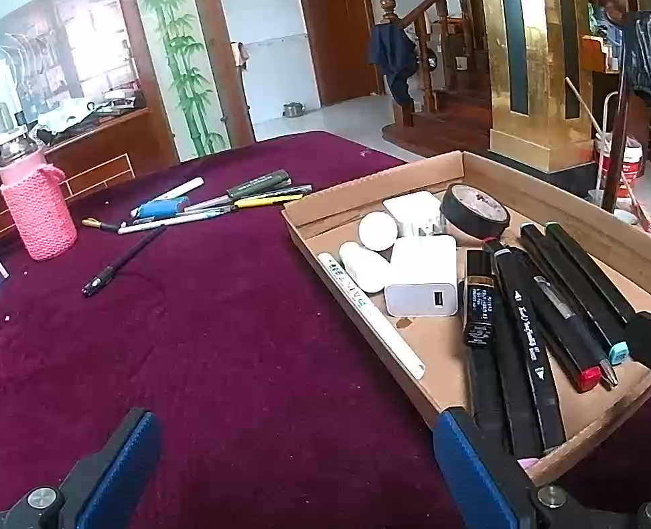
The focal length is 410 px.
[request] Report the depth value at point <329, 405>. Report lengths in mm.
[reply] Roughly 220 mm
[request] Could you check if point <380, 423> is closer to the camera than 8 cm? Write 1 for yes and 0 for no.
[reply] 0
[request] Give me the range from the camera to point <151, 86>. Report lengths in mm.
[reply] Roughly 1092 mm
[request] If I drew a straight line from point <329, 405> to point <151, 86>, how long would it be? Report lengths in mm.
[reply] Roughly 1191 mm
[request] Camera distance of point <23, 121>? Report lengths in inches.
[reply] Roughly 39.8 in
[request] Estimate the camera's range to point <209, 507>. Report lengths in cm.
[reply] Roughly 17.0 cm
